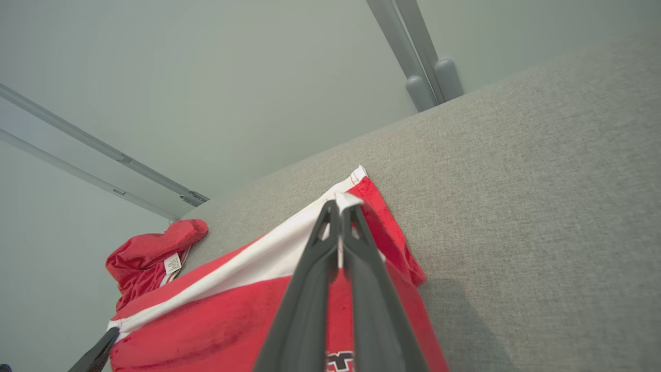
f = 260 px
Which is nearer to us in this shot, the slanted grey metal post seen at <413, 52> or point <550, 179>? Reply in plain English.
Point <550, 179> is closer to the camera.
Work out how far point <425, 164> is from the camera's viewpoint. I need it in mm. Reply in plain English.
Estimated at 251 millimeters.
Report the point-to-point distance between point <466, 298> and point <598, 52>. I need it in mm. Reply in plain English.
251 millimeters or so.
Determine whether point <461, 53> is positioned farther from the camera than point <598, 52>.
yes
Looking at this photo, is point <466, 298> or point <451, 217> farther from where the picture was taken? Reply in plain English.
My answer is point <451, 217>.
What is the distance between point <383, 317> and the slanted grey metal post seen at <413, 52>, measured point to point in mm? Reply in plain English.
Just about 580 millimeters.
Point <383, 317>: less than 80 millimeters from camera?
yes
